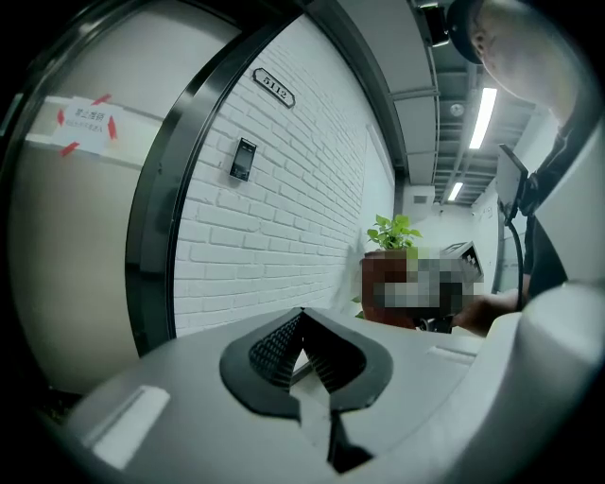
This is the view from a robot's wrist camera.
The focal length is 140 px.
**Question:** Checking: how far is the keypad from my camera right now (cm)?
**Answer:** It's 45.2 centimetres away.

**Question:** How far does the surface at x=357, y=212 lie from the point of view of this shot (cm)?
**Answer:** 137.9 centimetres from the camera.

